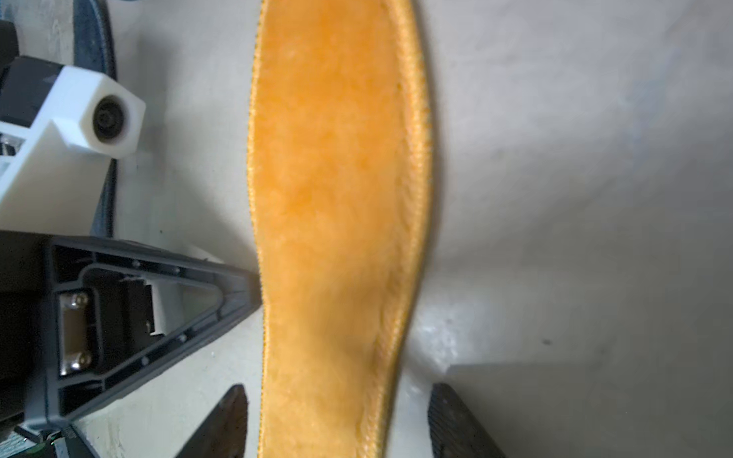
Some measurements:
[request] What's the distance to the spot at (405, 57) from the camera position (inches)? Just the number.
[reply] 3.6
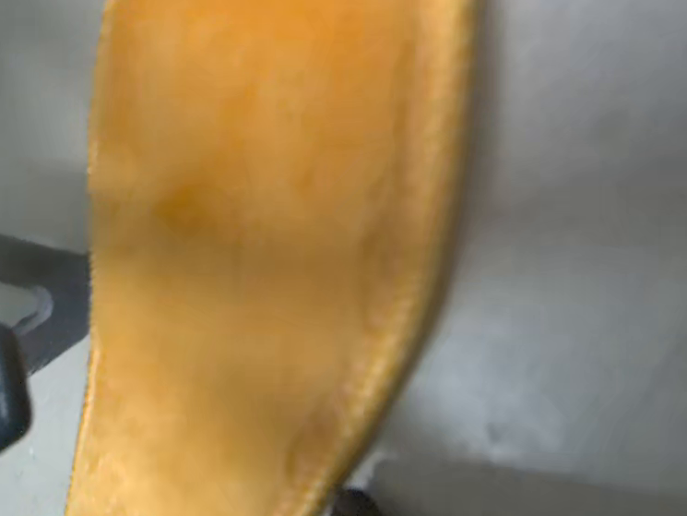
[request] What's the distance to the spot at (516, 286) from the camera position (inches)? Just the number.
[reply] 3.5
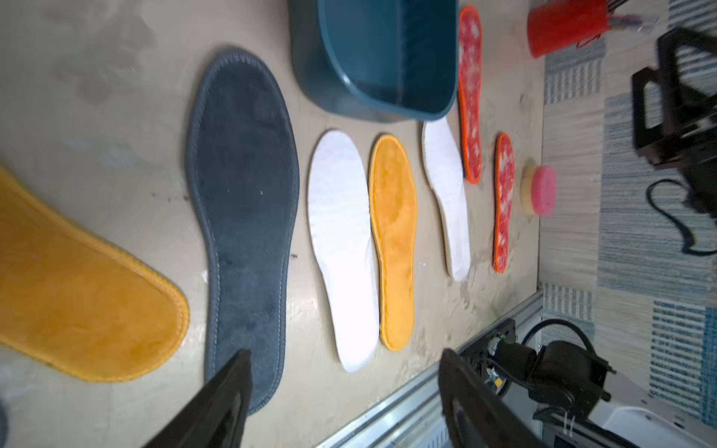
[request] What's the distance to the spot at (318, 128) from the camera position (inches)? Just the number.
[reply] 9.0
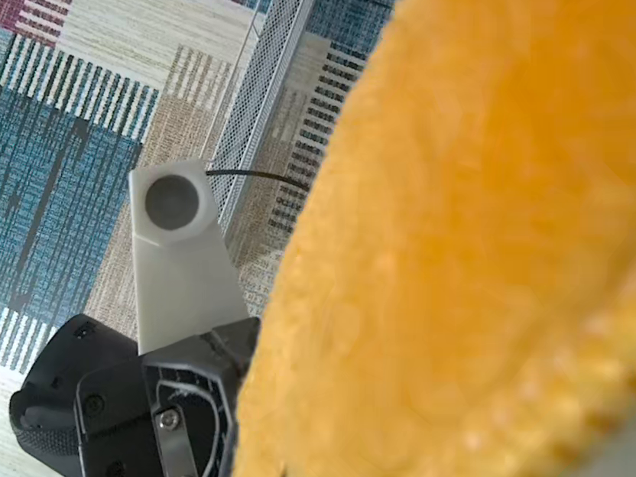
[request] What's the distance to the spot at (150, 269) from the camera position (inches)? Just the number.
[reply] 8.8
